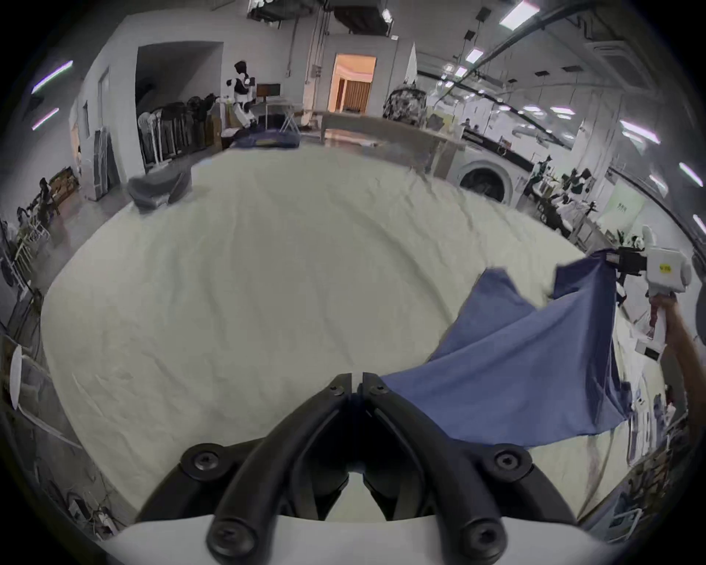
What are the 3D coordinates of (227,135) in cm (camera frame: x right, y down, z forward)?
(-199.8, -235.0, 239.8)

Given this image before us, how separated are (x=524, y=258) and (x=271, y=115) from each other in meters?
5.53

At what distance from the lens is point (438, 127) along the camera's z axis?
1055 millimetres

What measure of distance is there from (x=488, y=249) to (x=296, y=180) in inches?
19.96

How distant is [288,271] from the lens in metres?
0.28

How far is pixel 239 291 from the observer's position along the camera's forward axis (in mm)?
244

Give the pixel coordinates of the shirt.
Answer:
(515, 363)

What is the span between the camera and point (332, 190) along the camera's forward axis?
474 millimetres

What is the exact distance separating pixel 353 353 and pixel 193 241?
1.028 feet

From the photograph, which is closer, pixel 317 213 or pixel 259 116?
pixel 317 213

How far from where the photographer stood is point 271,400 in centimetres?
17.5

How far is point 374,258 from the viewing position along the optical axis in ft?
1.09

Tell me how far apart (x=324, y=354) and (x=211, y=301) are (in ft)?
0.51

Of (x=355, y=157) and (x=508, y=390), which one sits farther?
(x=355, y=157)

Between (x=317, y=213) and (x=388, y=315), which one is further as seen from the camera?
(x=317, y=213)

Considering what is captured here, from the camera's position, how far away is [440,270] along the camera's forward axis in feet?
1.13

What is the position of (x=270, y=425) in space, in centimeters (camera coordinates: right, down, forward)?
(-7.8, 13.5, 15.9)

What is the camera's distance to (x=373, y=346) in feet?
0.77
